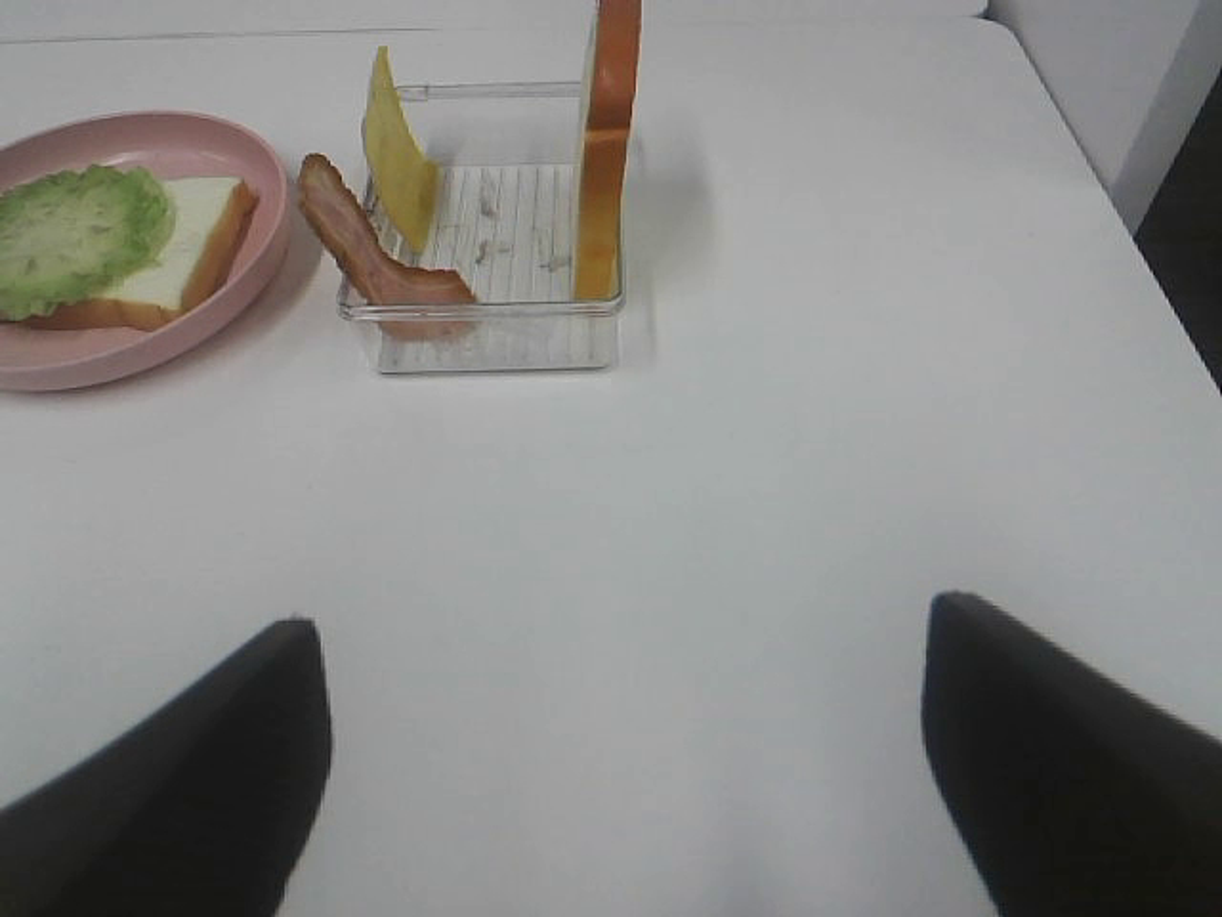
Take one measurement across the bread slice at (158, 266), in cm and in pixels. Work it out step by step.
Actual size ≈ 11.2 cm
Endpoints: (97, 327), (243, 184)
Size in pixels = √((243 − 97)² + (327 − 184)²) = 204 px
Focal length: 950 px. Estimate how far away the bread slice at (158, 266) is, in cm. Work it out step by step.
Distance from the camera = focal length × actual size ÷ size in pixels = 950 × 11.2 ÷ 204 = 52.2 cm
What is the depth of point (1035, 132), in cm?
59.2
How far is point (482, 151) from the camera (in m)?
0.578
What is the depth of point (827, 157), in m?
0.581
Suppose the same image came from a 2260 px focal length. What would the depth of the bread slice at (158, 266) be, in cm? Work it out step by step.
Distance from the camera = focal length × actual size ÷ size in pixels = 2260 × 11.2 ÷ 204 = 124.1 cm
